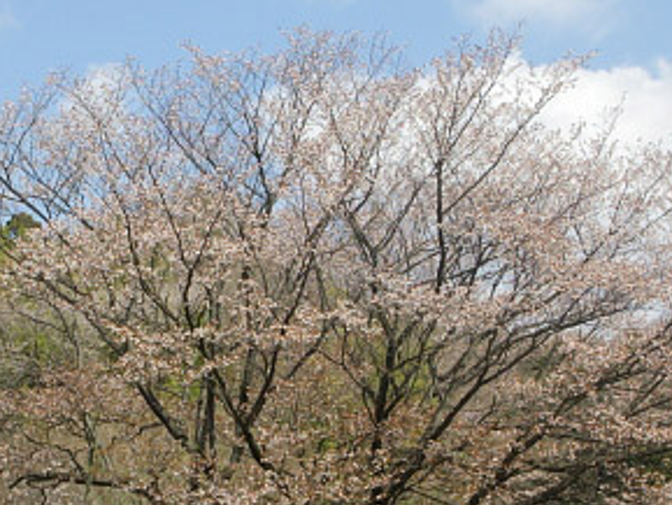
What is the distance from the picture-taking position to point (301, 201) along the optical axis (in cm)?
1014

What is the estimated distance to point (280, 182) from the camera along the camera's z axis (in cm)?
1013

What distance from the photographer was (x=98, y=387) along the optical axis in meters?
9.67

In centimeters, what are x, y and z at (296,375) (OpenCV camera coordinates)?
(-39, 121, 1031)

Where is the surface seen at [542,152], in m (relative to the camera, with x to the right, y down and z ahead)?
(1.95, -0.94, 10.40)

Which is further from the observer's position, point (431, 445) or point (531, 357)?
point (531, 357)

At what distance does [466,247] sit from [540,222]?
27.1 inches

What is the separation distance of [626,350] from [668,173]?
6.45 feet

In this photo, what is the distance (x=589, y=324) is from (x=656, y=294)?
2.15 feet

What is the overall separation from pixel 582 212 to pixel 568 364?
1466 mm

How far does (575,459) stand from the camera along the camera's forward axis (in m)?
9.52

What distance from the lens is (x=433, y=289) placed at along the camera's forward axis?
973 cm

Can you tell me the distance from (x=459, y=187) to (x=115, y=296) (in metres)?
3.40

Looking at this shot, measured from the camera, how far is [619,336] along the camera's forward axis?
9675mm

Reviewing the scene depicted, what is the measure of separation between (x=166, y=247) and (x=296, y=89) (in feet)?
6.48

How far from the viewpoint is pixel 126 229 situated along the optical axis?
962 cm

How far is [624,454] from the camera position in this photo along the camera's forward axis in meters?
9.50

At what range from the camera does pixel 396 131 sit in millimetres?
10176

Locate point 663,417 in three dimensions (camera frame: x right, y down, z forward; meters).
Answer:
(2.86, 1.46, 9.57)
